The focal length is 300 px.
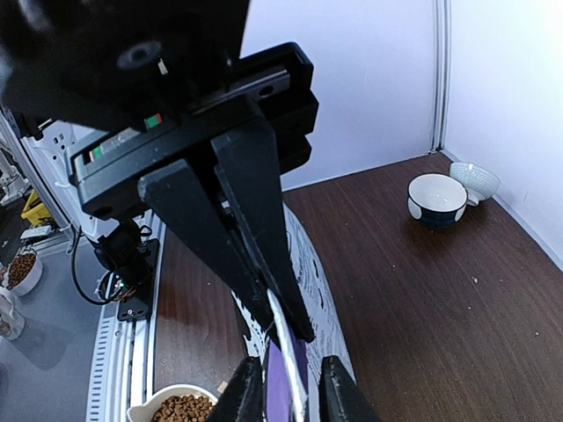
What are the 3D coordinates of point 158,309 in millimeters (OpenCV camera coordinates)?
(-223, 176, 472)

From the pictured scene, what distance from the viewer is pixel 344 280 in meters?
0.460

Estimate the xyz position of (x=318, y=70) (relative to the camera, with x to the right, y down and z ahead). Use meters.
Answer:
(0.069, -0.288, 0.575)

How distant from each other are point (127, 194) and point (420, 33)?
2.315 feet

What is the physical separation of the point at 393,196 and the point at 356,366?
1.185 ft

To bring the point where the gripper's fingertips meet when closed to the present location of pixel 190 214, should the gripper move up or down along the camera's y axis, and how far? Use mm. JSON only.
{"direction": "up", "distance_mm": 53}

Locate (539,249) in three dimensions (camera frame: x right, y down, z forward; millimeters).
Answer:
(472, 75, 412)

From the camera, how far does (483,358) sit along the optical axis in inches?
12.21

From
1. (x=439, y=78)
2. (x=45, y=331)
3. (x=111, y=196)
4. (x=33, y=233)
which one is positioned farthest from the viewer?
(x=33, y=233)

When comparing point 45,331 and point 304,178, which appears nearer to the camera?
point 45,331

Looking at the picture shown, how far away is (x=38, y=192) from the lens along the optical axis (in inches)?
21.80

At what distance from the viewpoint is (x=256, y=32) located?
505mm

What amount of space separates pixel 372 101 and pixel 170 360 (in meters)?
0.657

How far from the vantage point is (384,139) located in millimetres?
706

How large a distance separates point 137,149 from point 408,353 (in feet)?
1.308

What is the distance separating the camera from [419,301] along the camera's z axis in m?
0.403

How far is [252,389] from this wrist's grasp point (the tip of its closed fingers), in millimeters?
22

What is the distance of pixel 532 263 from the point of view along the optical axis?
39.5 centimetres

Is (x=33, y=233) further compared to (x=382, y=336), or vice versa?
(x=33, y=233)

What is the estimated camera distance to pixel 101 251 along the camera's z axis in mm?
422

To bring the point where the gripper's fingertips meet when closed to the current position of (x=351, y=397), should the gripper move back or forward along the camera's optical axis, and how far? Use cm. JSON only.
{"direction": "back", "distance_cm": 2.8}

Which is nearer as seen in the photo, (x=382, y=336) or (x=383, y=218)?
(x=382, y=336)

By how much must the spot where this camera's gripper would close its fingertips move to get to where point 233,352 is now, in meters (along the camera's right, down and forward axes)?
(-0.078, 0.153, 0.304)

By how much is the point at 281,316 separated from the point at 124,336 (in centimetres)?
47.5

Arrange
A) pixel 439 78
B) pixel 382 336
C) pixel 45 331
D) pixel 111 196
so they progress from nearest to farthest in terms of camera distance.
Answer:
pixel 111 196
pixel 382 336
pixel 45 331
pixel 439 78

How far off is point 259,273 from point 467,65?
68.7 centimetres

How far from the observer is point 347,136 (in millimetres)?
682
